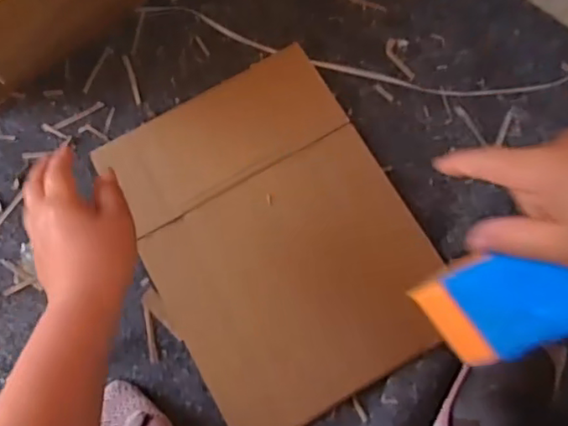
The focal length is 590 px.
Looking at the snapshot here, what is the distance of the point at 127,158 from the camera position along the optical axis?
690 millimetres

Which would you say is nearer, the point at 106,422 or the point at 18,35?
the point at 18,35

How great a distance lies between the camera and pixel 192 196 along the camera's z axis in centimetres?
69.8

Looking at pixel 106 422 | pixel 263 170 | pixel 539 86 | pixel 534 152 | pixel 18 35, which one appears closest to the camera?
pixel 534 152

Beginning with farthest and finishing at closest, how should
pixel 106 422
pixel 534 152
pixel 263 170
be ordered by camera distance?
pixel 263 170
pixel 106 422
pixel 534 152

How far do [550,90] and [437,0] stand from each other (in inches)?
6.97

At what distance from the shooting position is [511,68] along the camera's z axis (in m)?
0.800

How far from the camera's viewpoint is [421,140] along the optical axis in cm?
77.9

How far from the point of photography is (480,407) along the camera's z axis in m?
0.654

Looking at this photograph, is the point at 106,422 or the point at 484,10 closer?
the point at 106,422

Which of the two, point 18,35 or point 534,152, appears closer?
point 534,152

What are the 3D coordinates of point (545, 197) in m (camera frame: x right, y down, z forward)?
(0.137, -0.012, 0.354)

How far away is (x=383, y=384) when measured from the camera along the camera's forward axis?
2.342 feet

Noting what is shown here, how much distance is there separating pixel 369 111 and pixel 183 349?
36.8 cm

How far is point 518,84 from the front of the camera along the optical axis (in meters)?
0.795

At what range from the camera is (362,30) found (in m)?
0.778

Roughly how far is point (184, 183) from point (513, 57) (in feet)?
1.494

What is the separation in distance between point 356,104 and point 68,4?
38.0 centimetres

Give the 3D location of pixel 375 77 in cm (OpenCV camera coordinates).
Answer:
(11.2, -17.6, 76.9)

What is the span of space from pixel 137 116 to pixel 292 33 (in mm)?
232

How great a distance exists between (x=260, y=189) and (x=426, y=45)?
29.5cm

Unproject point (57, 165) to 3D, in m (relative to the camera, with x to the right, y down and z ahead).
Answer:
(-0.181, -0.037, 0.448)

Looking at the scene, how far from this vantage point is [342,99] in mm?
763
